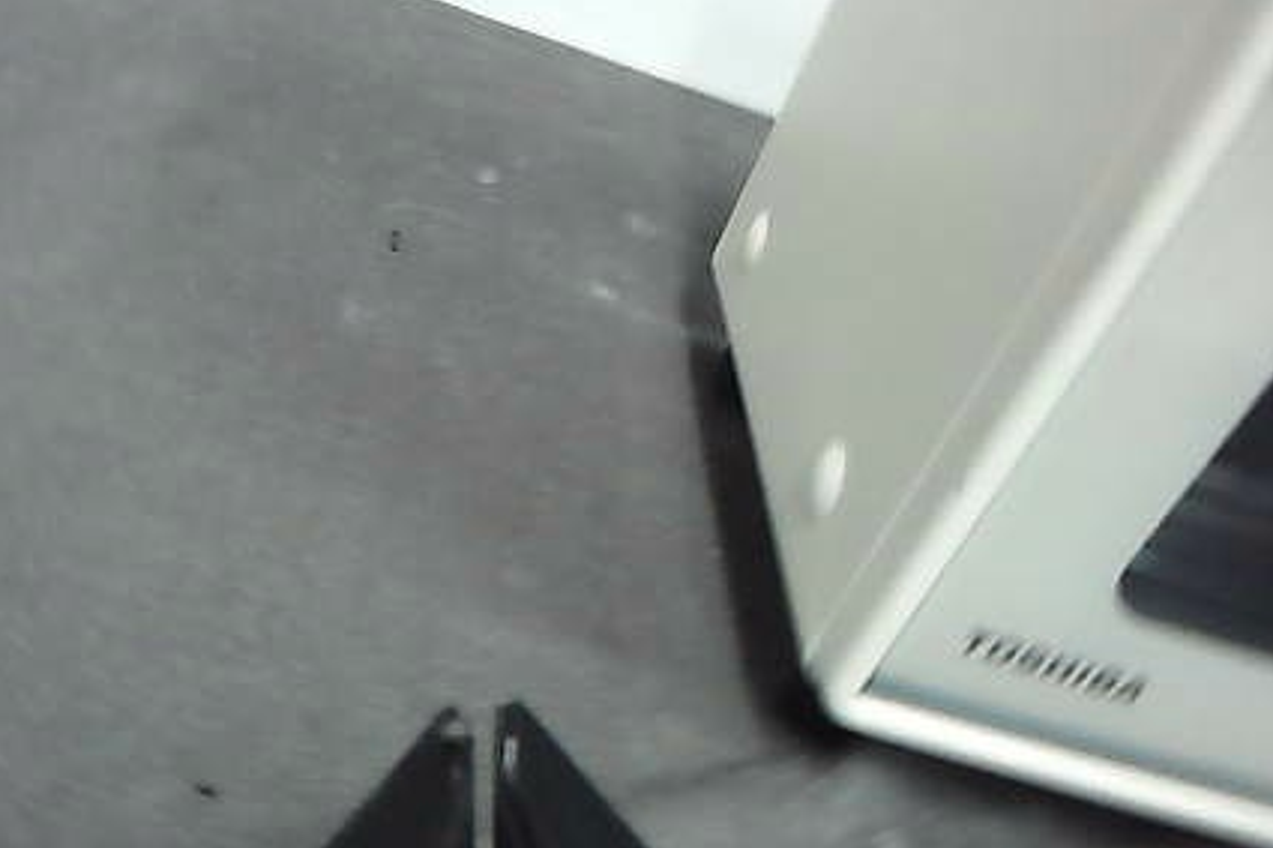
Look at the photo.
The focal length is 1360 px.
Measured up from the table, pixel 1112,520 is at 0.090 m.
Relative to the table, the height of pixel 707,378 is 0.000 m.
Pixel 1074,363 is 0.119 m above the table.
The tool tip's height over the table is 0.114 m.
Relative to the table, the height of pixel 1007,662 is 0.051 m.
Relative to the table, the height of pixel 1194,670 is 0.062 m.
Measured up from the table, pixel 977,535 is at 0.079 m.
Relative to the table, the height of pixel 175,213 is 0.000 m.
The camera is 0.205 m above the table.
